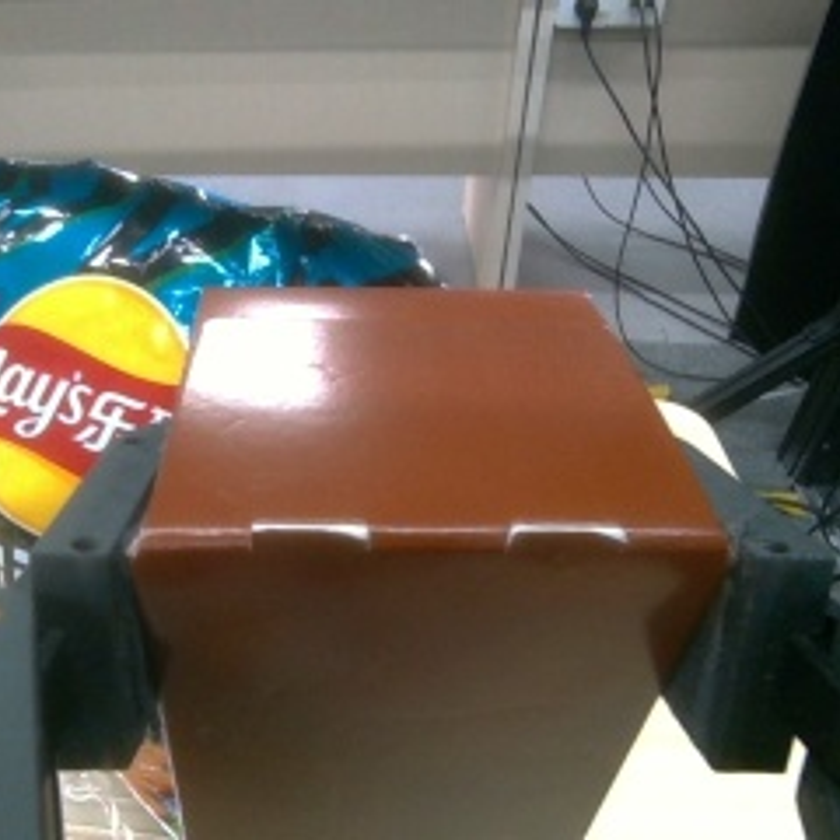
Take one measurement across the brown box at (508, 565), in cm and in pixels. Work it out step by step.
Real size ~ 5.3 cm
Edge pixels: (138, 565), (722, 565)
Size in pixels = 722 - 138 = 584 px
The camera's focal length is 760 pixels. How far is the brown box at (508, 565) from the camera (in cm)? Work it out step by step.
Depth = focal length * real size / size in pixels = 760 * 5.3 / 584 = 6.9 cm
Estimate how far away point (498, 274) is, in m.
1.62
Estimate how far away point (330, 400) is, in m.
0.08
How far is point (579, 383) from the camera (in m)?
0.09
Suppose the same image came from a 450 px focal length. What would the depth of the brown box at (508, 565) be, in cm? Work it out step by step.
Depth = focal length * real size / size in pixels = 450 * 5.3 / 584 = 4.1 cm
